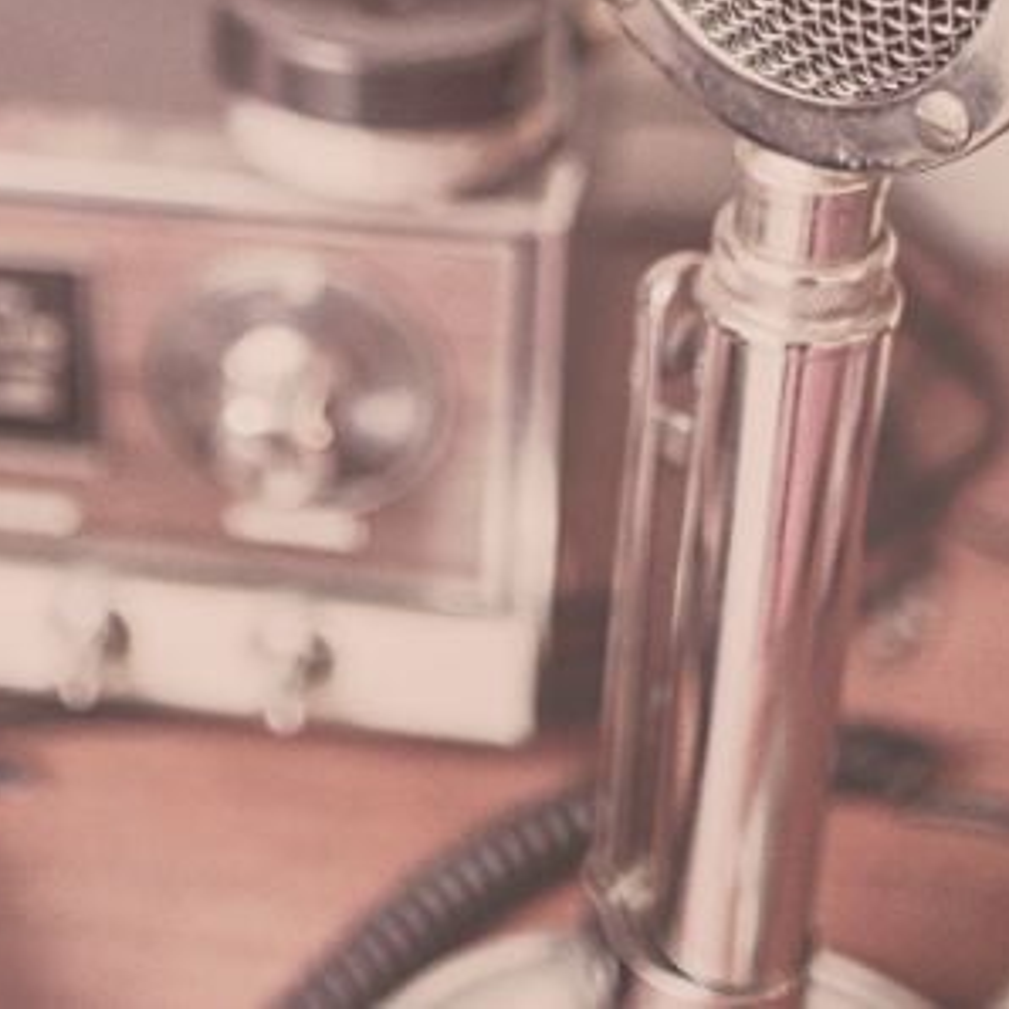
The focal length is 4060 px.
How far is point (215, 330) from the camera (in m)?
0.724
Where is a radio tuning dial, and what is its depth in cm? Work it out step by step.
Pixel: (296, 391)
Opposite edges: (160, 336), (431, 445)
Apparent size = sqrt((431 - 160)^2 + (445 - 336)^2) = 292 px
Actual size ≈ 5.2 cm
Distance = focal length * actual size / apparent size = 4060 * 5.2 / 292 = 72.3 cm
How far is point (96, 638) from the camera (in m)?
0.747
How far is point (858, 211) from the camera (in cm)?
58.3
